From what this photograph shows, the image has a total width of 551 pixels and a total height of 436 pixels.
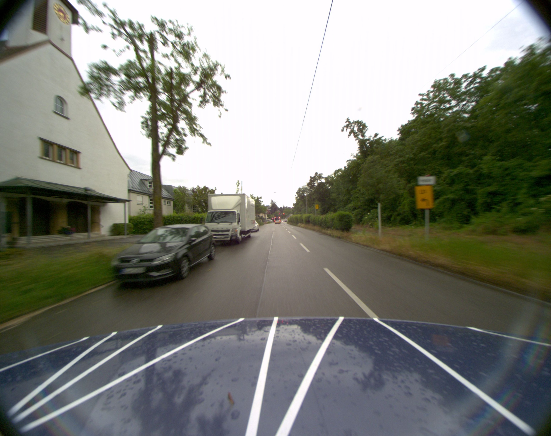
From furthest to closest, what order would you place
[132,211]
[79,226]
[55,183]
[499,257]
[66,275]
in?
[132,211] > [79,226] > [55,183] > [499,257] > [66,275]

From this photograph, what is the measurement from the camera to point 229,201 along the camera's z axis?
12274 mm

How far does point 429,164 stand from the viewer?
1792cm

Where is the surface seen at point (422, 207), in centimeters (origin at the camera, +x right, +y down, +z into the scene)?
(555, -47, 739)

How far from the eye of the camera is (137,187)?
27.2 metres

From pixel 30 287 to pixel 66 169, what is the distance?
14395 mm

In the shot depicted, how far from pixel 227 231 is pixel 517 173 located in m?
16.3

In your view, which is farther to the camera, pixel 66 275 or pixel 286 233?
pixel 286 233

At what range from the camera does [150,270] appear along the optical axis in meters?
4.42

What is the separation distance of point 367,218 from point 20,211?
2788cm

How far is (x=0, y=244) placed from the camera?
6.36 meters

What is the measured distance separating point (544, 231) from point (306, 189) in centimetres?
6923

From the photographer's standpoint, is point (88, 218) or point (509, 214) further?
point (88, 218)

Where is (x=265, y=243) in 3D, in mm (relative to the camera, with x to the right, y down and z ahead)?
(-762, 1578, 13358)

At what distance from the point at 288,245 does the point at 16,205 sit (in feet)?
51.0

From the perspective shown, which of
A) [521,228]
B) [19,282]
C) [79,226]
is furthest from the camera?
[79,226]

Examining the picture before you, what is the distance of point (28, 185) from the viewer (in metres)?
11.2

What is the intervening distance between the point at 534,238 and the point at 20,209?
26621 mm

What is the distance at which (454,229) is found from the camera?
1292 cm

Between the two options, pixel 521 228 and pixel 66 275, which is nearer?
pixel 66 275

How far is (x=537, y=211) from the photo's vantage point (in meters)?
8.43

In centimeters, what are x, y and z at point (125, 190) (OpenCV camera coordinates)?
(-1467, -292, 1872)

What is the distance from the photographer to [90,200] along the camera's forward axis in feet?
44.0
